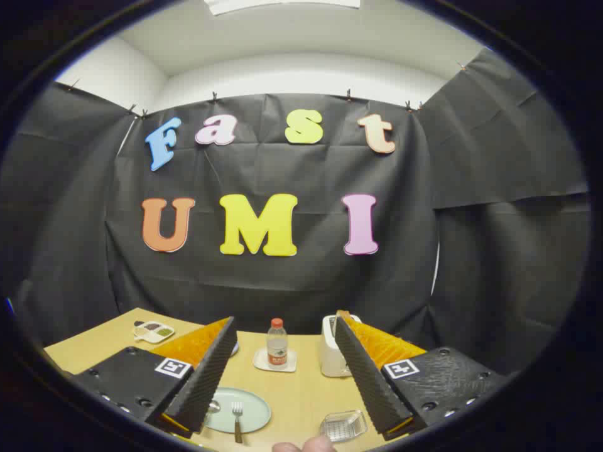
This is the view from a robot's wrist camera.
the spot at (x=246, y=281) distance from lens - 84.2 cm
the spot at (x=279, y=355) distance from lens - 45.3 cm
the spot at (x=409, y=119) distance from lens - 90.1 cm
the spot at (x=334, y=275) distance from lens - 85.5 cm
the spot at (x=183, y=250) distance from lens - 83.9 cm
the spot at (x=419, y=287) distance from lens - 80.7 cm
